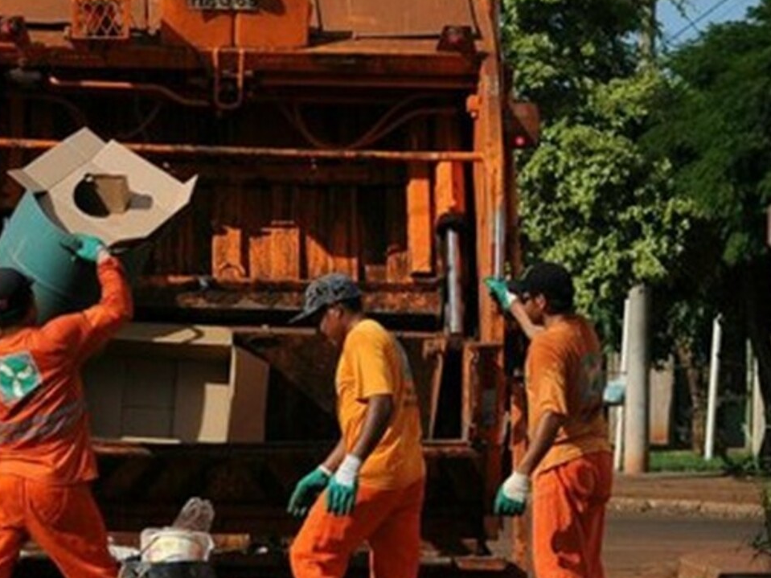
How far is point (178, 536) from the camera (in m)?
10.47
